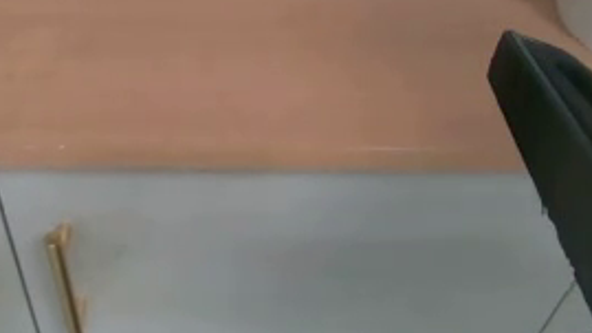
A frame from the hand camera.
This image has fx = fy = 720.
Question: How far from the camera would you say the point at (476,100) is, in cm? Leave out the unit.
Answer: 45.1

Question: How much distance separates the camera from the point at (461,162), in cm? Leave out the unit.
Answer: 41.9

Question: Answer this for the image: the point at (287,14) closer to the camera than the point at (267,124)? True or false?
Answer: False.

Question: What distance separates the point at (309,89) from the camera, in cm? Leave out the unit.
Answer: 44.4

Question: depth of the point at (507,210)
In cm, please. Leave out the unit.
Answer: 45.8

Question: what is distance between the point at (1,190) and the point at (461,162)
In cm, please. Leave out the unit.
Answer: 26.3

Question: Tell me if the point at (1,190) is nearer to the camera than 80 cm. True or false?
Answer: True.

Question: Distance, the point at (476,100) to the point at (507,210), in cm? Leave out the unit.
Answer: 6.9

